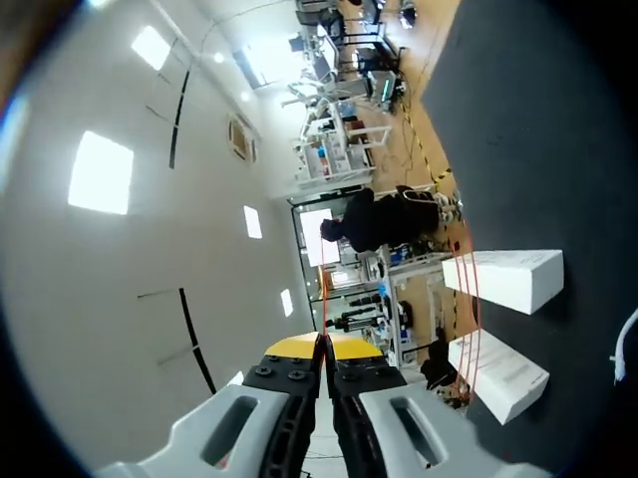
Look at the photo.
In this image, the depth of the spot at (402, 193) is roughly 1.34 m.
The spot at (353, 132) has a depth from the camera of 2.62 m.
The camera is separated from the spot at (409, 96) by 1.73 m.
